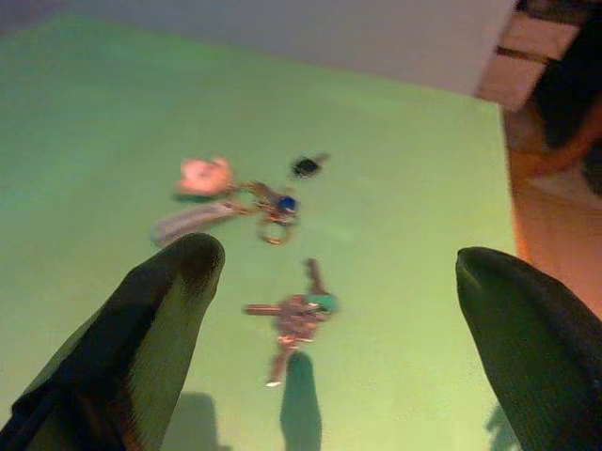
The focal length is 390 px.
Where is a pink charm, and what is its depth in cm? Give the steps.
Location: (203, 178)
Endpoints: (182, 179), (232, 175)
Span in the image = √((232 - 182)² + (179 - 175)²) = 50 px
Actual span ≈ 3.7 cm
Distance from the camera = focal length × actual span / span in the image = 390 × 3.7 / 50 = 28.9 cm
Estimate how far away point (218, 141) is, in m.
0.339
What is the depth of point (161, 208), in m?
0.285
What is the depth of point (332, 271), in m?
0.265
